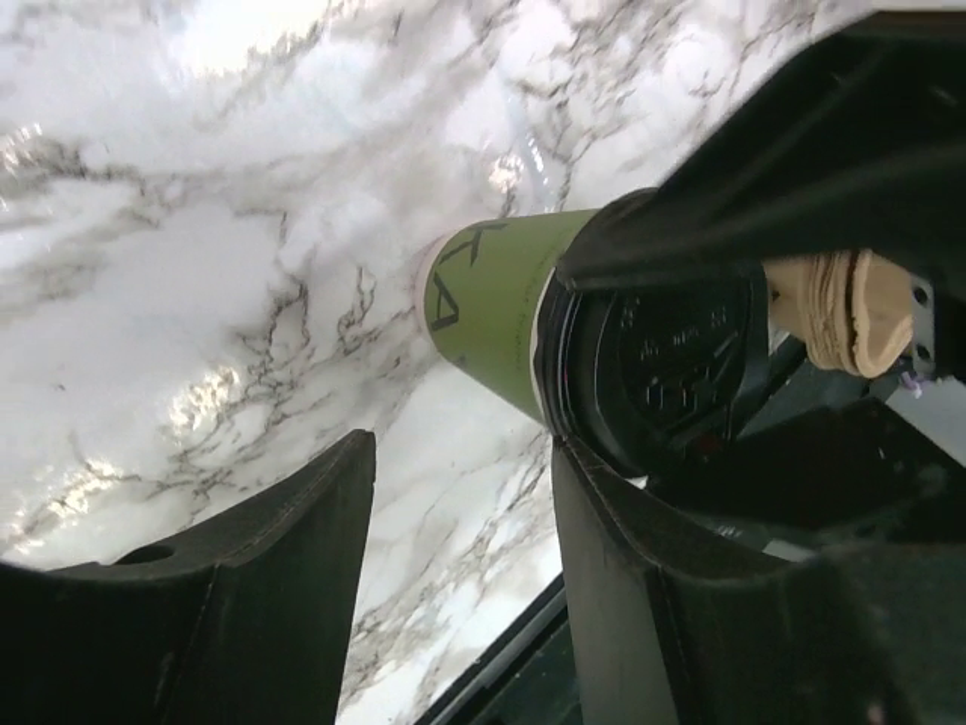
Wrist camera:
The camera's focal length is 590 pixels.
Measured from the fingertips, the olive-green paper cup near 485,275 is 65 mm away.
